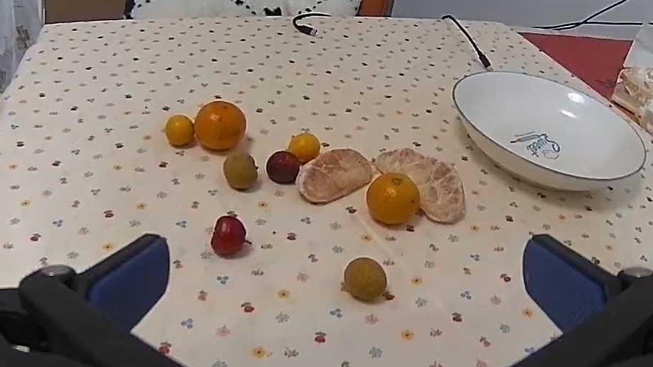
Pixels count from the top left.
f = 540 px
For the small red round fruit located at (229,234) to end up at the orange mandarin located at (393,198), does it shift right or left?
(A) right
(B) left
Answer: A
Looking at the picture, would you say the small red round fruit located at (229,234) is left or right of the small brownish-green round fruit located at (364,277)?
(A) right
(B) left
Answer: B
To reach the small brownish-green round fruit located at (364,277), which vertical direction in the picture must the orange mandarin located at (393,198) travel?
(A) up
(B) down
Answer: B
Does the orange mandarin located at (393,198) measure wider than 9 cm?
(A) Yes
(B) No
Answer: B
